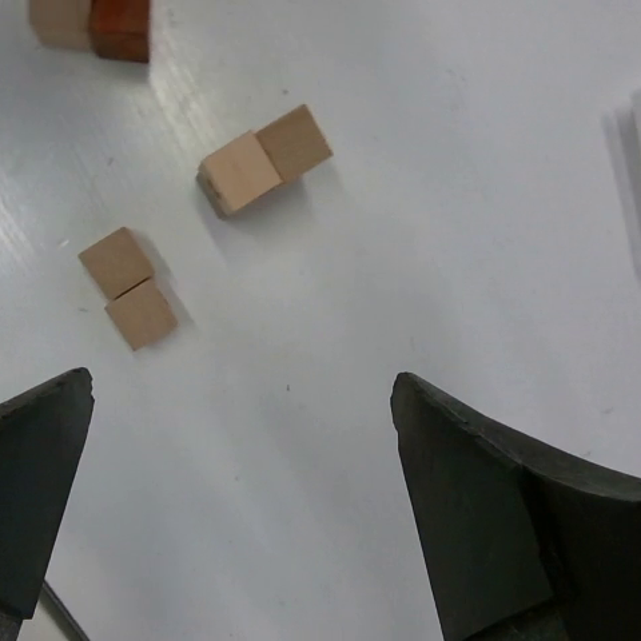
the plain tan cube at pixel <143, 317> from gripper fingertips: 0.16m.
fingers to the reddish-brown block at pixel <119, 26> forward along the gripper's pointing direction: 0.20m.
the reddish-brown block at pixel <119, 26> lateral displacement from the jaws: Left: 0.07m.
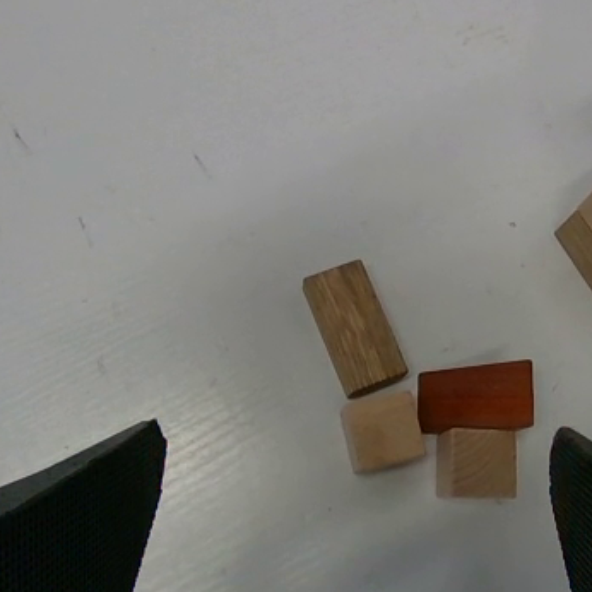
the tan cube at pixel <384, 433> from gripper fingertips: 0.14m.
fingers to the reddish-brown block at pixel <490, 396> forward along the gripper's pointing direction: 0.10m.
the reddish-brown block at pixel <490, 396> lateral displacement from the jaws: Right: 0.05m.
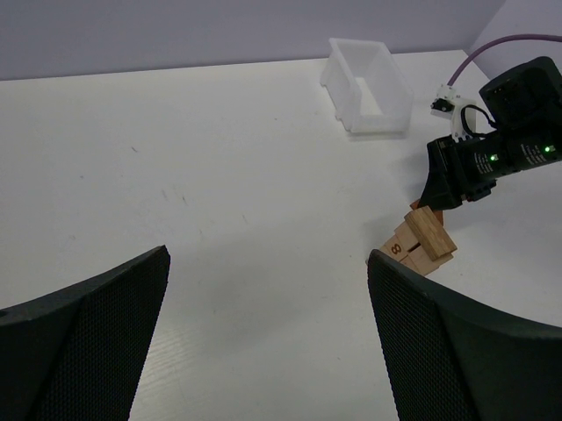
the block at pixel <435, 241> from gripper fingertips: 0.29m.
